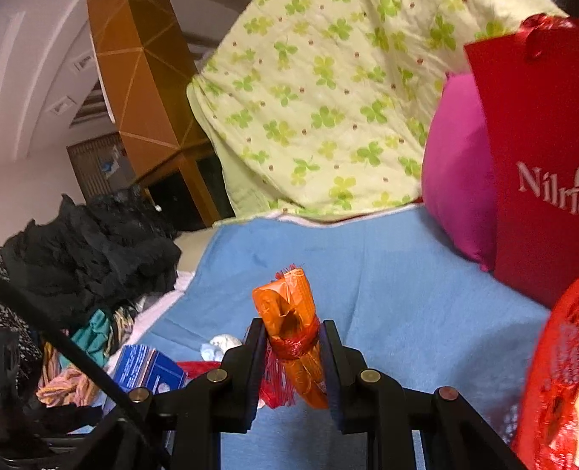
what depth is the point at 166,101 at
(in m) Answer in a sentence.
In this image, the depth of the point at 166,101 is roughly 0.983 meters.
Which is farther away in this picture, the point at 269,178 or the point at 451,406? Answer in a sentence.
Checking the point at 269,178 against the point at 451,406, the farther from the camera turns out to be the point at 269,178.
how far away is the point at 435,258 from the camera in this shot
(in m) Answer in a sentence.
Along the camera's viewing axis, the point at 435,258 is 0.422 meters out.
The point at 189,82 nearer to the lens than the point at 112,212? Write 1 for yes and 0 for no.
0
